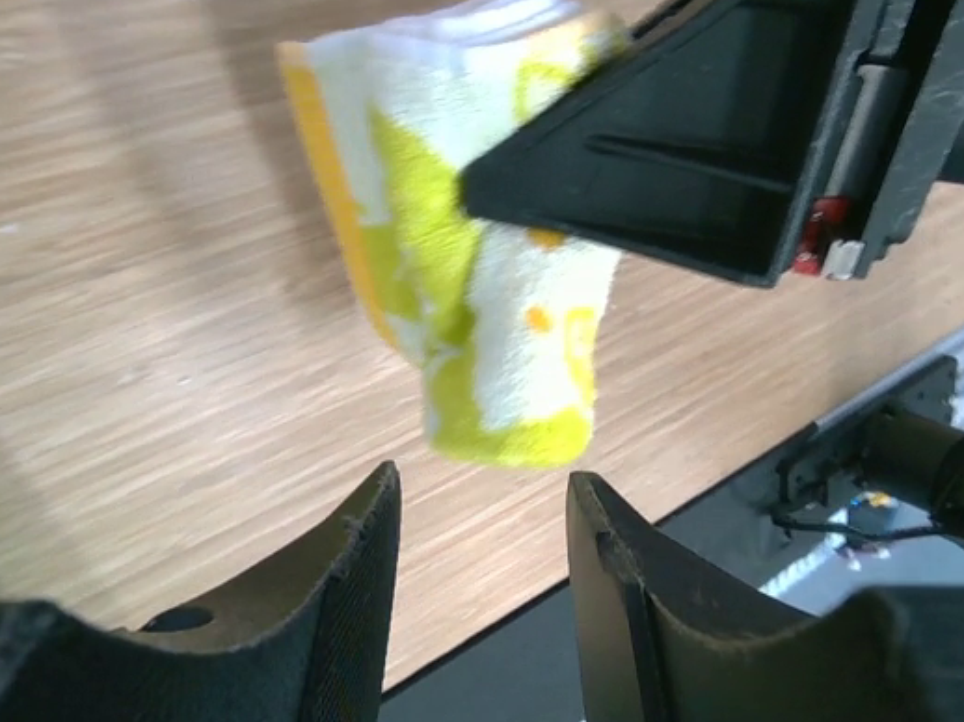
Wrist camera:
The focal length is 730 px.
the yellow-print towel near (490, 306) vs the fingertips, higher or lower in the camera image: higher
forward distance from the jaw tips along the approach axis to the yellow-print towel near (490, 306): 0.059 m
